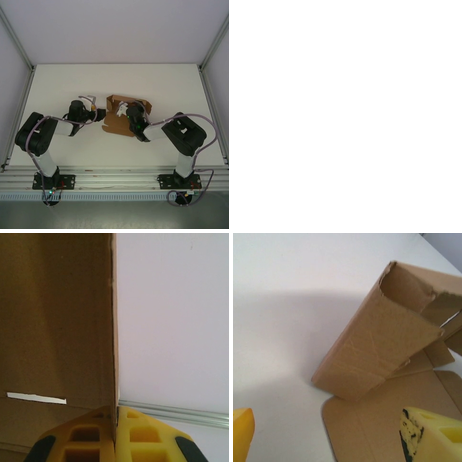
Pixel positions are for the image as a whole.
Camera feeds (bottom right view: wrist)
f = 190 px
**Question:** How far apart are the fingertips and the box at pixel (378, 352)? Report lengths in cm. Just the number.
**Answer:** 5.2

